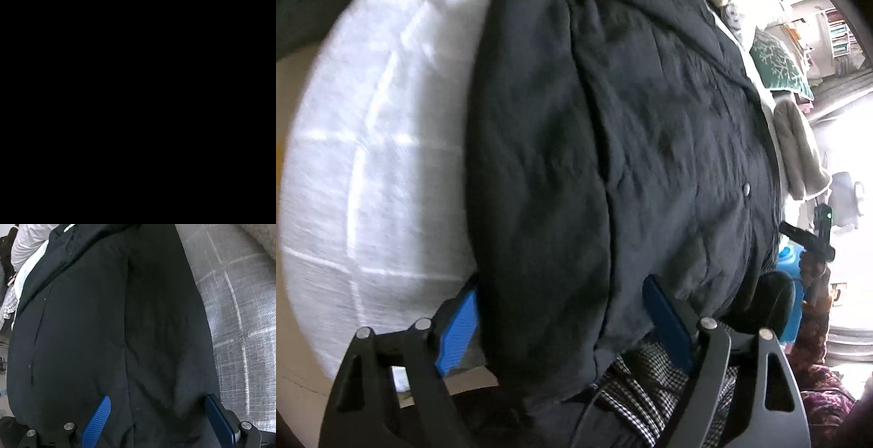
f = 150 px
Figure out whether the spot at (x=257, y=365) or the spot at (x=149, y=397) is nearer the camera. The spot at (x=257, y=365), by the look of it.
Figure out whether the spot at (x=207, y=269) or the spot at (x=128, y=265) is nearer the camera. The spot at (x=207, y=269), by the look of it.
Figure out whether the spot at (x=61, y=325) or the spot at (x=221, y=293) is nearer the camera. The spot at (x=221, y=293), by the look of it.
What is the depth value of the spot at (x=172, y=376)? I'd say 11.1 centimeters.
